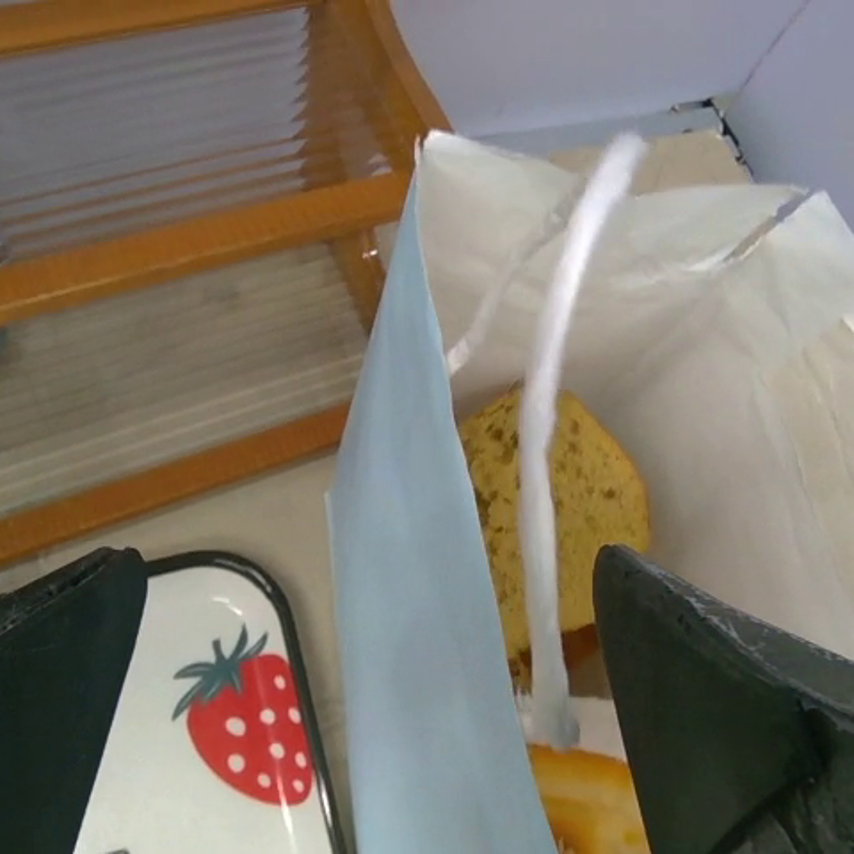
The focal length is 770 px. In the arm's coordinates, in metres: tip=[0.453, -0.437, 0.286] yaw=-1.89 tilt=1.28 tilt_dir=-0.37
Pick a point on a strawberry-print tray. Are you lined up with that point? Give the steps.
Strawberry-print tray: pixel (212, 778)
Where the gripper would land, going straight down: (295, 699)
Offset right in the picture ≈ -0.036 m
Offset up in the picture ≈ -0.036 m
Picture right, in the arm's axes = (cos(yaw), sin(yaw)) = (cos(-1.89), sin(-1.89)) = (-0.314, -0.949)
Picture up, in the arm's axes = (-sin(yaw), cos(yaw)) = (0.949, -0.314)
Move = offset right · picture right + offset up · picture up = -0.036 · (-0.314, -0.949) + (-0.036) · (0.949, -0.314) = (-0.023, 0.045) m
Goal = tip + move = (0.453, -0.437) + (-0.023, 0.045) = (0.430, -0.392) m
Distance to move = √((-0.023)² + 0.045²) = 0.051 m
Lined up (within 0.02 m)? 0.051 ≥ 0.02, so no
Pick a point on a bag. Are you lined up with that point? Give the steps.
Bag: pixel (741, 369)
Where the gripper would land, going straight down: (295, 699)
Offset right in the picture ≈ 0.126 m
Offset up in the picture ≈ 0.082 m
Picture right, in the arm's axes = (cos(yaw), sin(yaw)) = (cos(-1.89), sin(-1.89)) = (-0.314, -0.949)
Picture up, in the arm's axes = (-sin(yaw), cos(yaw)) = (0.949, -0.314)
Move = offset right · picture right + offset up · picture up = 0.126 · (-0.314, -0.949) + 0.082 · (0.949, -0.314) = (0.038, -0.145) m
Goal = tip + move = (0.453, -0.437) + (0.038, -0.145) = (0.491, -0.582) m
Distance to move = √(0.038² + (-0.145)²) = 0.150 m
Lined up (within 0.02 m)? 0.150 ≥ 0.02, so no
